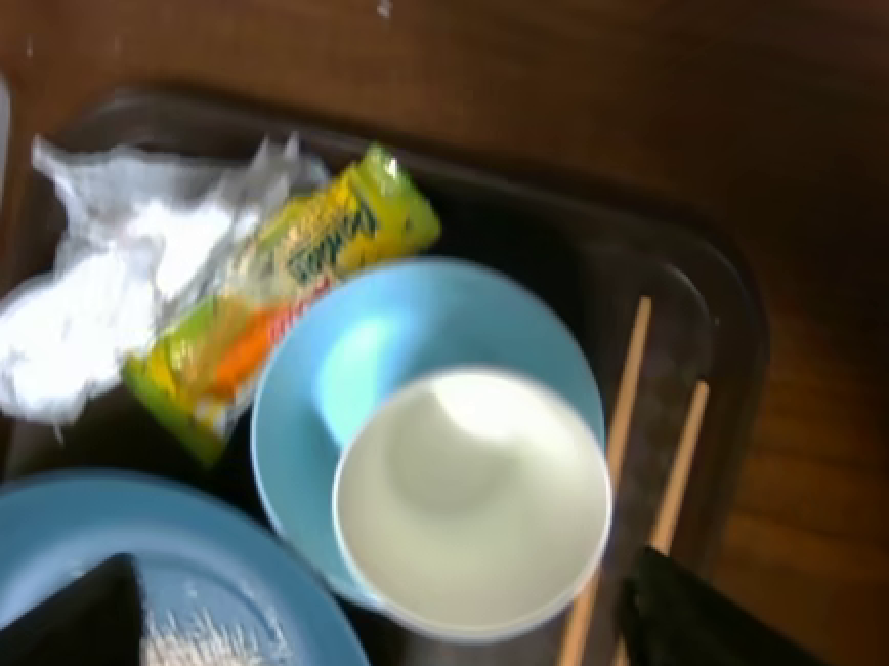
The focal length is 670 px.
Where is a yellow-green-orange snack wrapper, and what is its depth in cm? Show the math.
Position in the image: (361, 224)
Edge pixels: (160, 420), (404, 174)
Apparent size = sqrt((404 - 160)^2 + (420 - 174)^2) = 346 px
True size ≈ 13.7 cm
Depth = focal length * true size / apparent size = 670 * 13.7 / 346 = 26.5 cm
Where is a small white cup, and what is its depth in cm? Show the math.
Position in the image: (429, 535)
Edge pixels: (378, 601), (571, 408)
Apparent size = sqrt((571 - 378)^2 + (601 - 408)^2) = 273 px
True size ≈ 7.8 cm
Depth = focal length * true size / apparent size = 670 * 7.8 / 273 = 19.1 cm
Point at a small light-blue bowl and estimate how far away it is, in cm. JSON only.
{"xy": [429, 316], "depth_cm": 23.5}
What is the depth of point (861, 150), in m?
0.274
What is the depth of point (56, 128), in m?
0.285
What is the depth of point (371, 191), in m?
0.263
